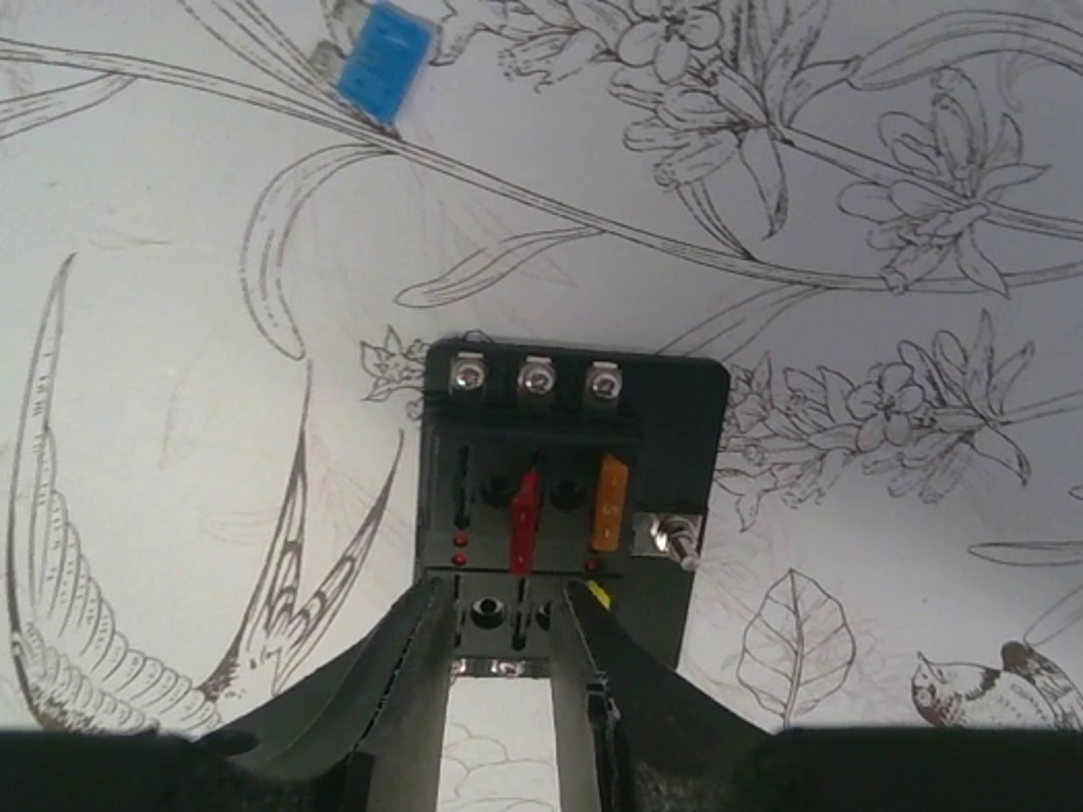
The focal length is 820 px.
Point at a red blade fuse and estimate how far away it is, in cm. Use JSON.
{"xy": [528, 501], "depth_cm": 17.5}
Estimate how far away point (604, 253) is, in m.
0.179
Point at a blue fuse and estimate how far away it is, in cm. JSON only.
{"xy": [393, 40], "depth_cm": 15.8}
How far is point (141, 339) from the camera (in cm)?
17.8
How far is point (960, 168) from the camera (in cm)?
17.9
